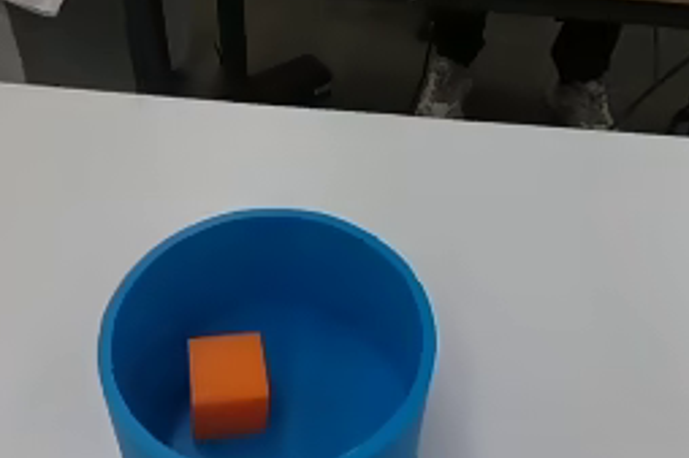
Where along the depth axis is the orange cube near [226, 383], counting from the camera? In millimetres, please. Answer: About 455 millimetres.
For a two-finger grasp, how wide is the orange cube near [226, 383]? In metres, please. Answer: About 0.043 metres.
